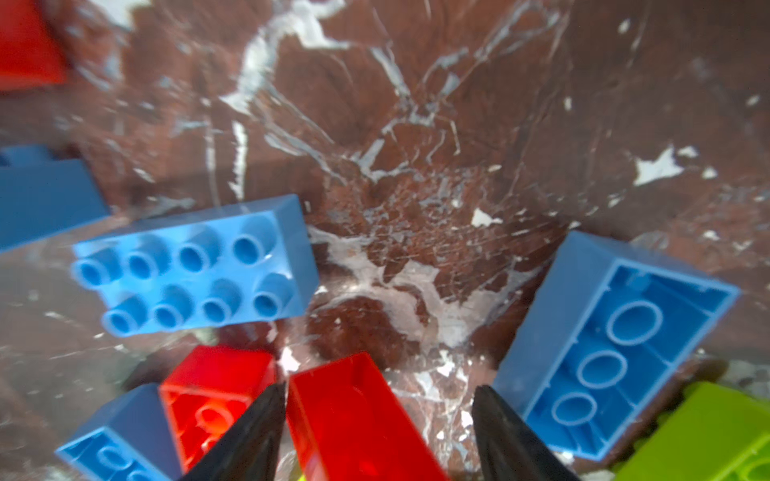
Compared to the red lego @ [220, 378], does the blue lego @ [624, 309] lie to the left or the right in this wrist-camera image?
right

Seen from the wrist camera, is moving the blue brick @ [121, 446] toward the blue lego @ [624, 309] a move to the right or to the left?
right

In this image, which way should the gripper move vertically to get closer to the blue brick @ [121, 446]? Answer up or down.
down

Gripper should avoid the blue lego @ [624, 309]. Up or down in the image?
down

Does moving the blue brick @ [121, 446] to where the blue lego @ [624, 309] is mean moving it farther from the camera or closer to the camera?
closer

